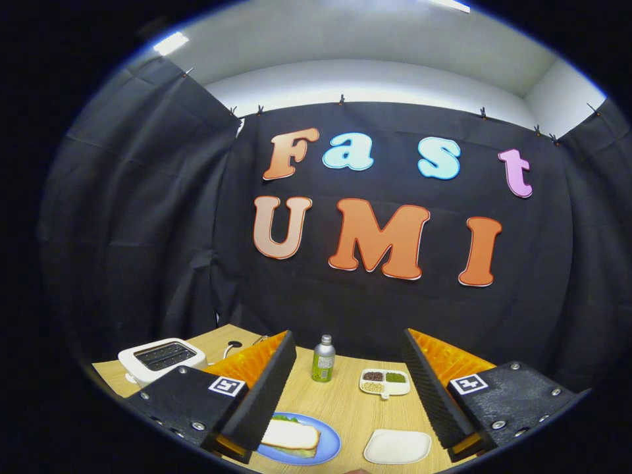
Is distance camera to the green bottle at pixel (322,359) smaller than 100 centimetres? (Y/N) Y.
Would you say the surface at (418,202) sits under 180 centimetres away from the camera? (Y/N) Y.
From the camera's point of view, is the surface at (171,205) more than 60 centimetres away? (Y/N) Y.
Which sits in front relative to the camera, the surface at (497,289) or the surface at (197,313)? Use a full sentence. Of the surface at (497,289) and the surface at (197,313), the lower depth value goes to the surface at (497,289).
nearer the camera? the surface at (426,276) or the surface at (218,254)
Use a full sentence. Measured from the camera, the closer of the surface at (426,276) and the surface at (218,254) is the surface at (426,276).
